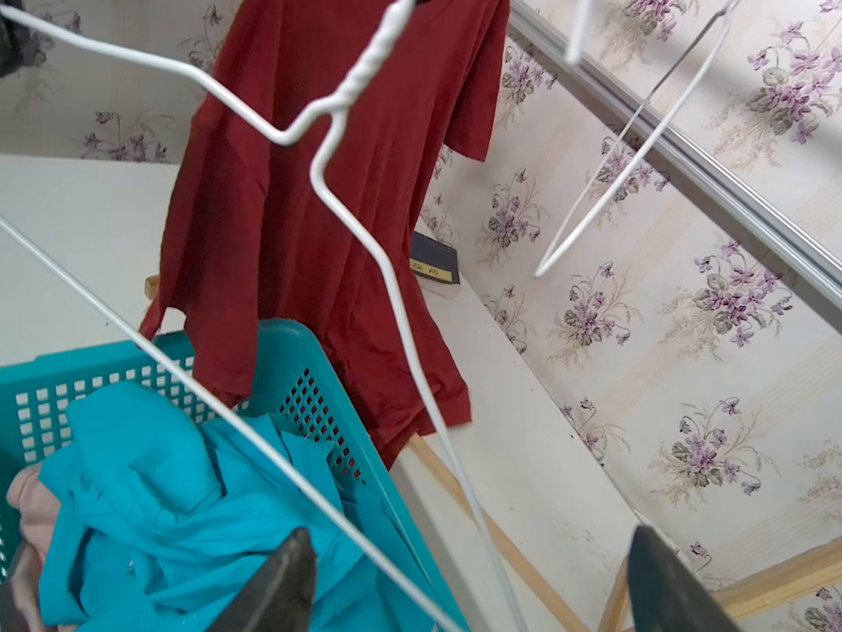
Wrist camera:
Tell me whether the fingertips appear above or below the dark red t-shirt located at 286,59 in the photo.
below
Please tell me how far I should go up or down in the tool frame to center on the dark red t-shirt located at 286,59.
up by 78 mm
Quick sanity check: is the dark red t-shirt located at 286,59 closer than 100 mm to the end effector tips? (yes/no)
no
